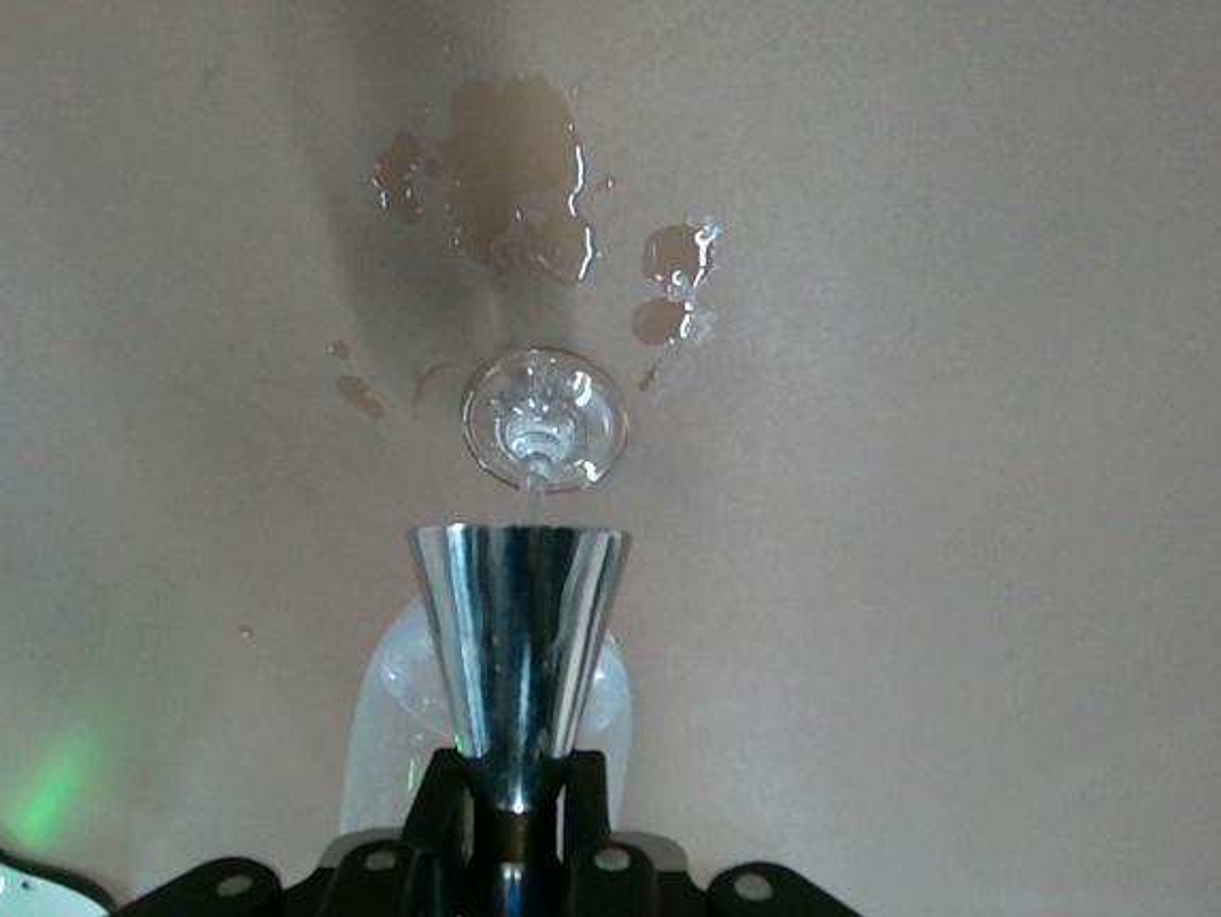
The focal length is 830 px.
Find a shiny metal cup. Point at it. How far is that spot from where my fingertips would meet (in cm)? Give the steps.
Where the fingertips would meet: pixel (516, 831), depth ≈ 16.4 cm
Shiny metal cup: pixel (515, 594), depth ≈ 13.3 cm
Ahead = object depth - fingertip depth = 13.3 - 16.4 = -3.1 cm
Right of the fingertips ≈ 0.2 cm
Down from the fingertips ≈ -5.0 cm
Total distance = sqrt(ahead^2 + right^2 + down^2) = sqrt((-3.1)^2 + 0.2^2 + (-5.0)^2) = 5.9 cm
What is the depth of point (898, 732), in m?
0.461
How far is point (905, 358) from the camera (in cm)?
30.7
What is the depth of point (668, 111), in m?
0.257
